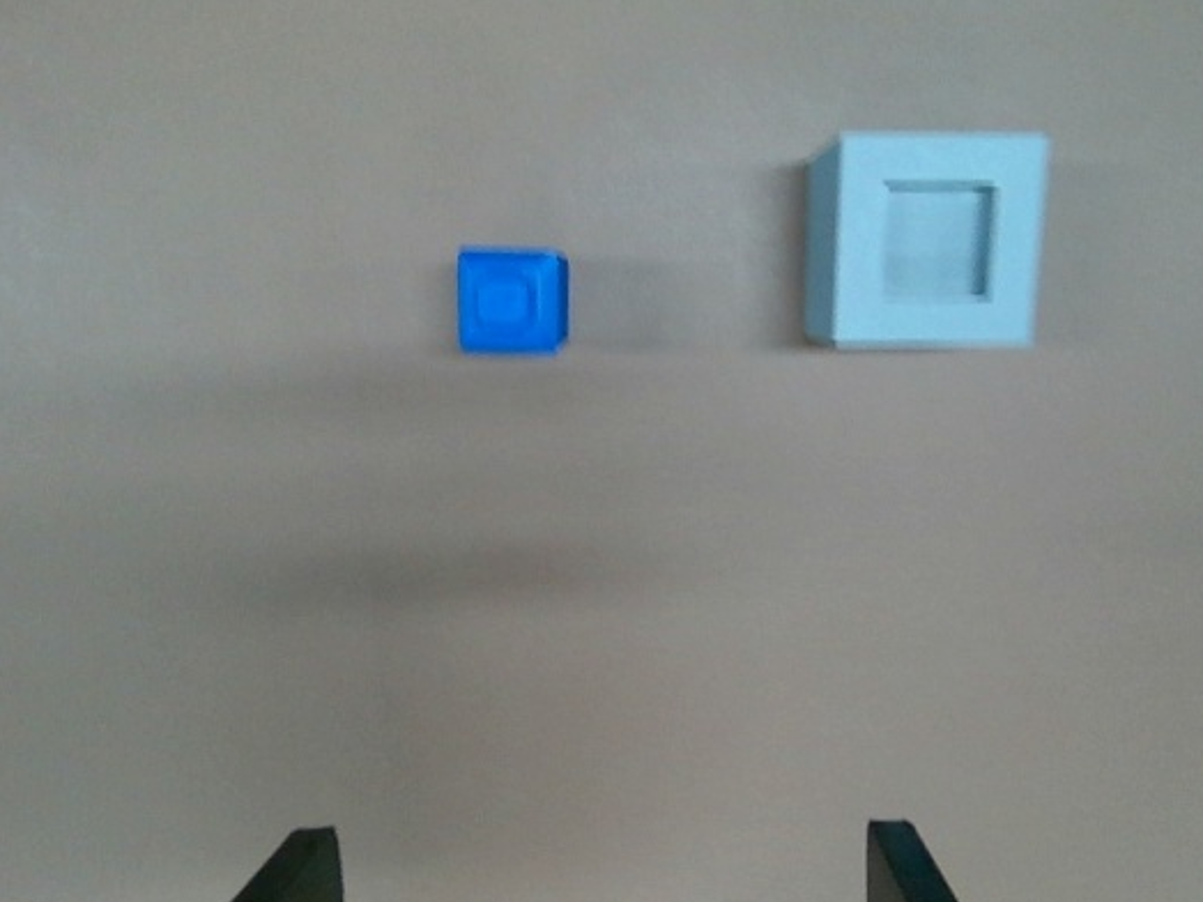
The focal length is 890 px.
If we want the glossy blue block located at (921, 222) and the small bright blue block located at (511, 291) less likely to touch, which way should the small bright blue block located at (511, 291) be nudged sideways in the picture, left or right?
left

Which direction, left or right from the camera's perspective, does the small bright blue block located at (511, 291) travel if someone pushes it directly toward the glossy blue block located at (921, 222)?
right

